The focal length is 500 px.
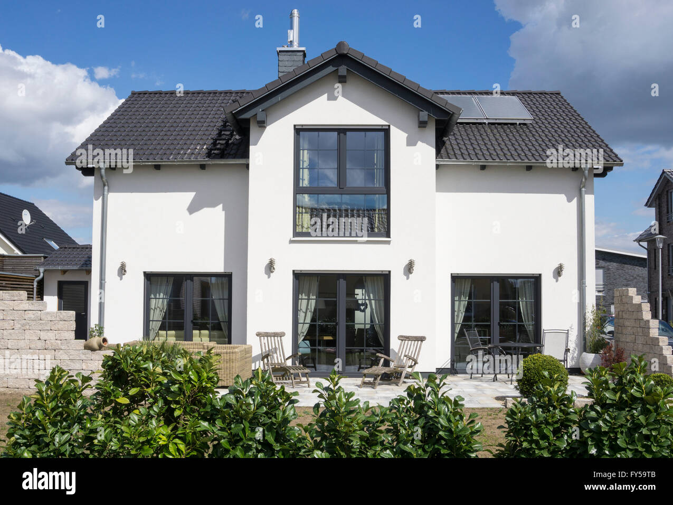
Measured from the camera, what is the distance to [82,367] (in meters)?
9.09

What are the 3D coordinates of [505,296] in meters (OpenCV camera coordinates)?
(3.89, 1.00, 11.52)

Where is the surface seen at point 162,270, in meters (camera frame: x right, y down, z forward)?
(-4.01, 0.42, 11.58)

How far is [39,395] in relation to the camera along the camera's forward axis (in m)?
3.88

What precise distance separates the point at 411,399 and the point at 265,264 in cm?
726

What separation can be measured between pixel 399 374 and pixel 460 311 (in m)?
2.18

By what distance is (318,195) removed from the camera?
10.9 metres

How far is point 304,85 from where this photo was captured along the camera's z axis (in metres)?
10.7

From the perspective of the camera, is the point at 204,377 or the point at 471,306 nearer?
the point at 204,377

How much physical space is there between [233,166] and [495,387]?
7393 mm

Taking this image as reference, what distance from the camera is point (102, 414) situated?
13.8 ft

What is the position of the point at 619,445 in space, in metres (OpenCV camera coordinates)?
(2.02, 1.37, 3.56)

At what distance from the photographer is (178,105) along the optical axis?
44.3 ft

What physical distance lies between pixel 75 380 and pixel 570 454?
155 inches

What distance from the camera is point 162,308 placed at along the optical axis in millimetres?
11644

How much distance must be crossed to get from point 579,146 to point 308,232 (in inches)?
269

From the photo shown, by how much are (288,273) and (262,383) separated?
7038mm

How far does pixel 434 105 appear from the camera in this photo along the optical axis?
10584 millimetres

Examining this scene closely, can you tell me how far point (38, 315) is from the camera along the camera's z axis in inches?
361

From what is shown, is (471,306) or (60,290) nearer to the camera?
(471,306)
